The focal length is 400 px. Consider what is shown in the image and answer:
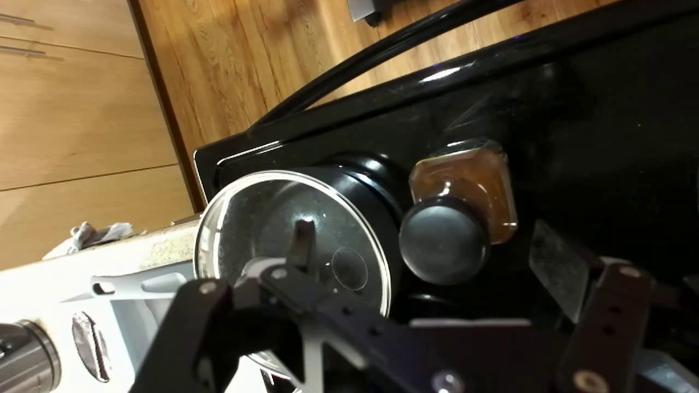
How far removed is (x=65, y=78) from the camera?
1206mm

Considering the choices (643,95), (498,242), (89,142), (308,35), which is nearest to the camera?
(498,242)

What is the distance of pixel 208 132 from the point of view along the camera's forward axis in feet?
5.230

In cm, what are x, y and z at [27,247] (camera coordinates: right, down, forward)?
(-81.6, 12.7, 100.6)

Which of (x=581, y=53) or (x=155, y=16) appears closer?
(x=581, y=53)

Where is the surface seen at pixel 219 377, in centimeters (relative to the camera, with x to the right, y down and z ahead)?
(-3.4, 4.6, 10.2)

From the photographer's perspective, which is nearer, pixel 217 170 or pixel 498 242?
pixel 498 242

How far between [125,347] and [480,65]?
1.677 ft

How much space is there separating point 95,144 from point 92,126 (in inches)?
2.26

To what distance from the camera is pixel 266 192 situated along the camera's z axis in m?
0.385

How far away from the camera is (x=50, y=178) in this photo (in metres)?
1.099

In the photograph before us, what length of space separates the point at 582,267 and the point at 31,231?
1267 mm

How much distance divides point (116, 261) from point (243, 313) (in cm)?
61.9

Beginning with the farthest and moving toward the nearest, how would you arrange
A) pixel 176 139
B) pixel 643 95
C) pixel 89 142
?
pixel 176 139 → pixel 89 142 → pixel 643 95

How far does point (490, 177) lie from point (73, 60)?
1.440 m

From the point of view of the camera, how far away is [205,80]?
5.094 feet

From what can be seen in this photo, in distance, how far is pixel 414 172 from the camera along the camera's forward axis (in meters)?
0.269

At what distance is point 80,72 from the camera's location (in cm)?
125.3

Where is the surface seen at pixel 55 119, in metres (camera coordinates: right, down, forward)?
(-0.849, -0.222, 1.149)

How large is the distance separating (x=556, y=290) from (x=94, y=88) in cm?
149.8

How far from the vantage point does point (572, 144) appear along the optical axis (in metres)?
0.350

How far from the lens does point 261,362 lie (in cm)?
38.1

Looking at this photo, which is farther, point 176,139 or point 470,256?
point 176,139
